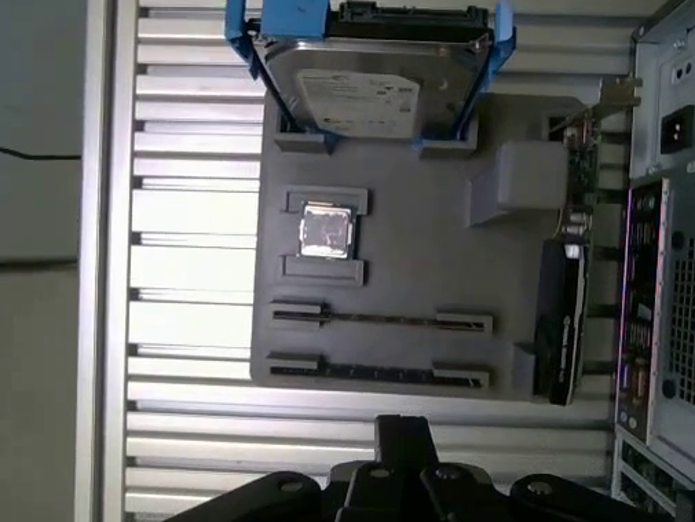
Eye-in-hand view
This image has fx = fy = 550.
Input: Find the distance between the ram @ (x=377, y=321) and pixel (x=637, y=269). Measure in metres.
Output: 0.169m
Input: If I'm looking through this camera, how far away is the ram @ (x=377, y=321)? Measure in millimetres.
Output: 365mm
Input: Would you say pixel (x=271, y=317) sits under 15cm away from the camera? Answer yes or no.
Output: No
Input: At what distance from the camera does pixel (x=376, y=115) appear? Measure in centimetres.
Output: 30.7cm
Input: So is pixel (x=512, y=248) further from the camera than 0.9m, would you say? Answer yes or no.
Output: No
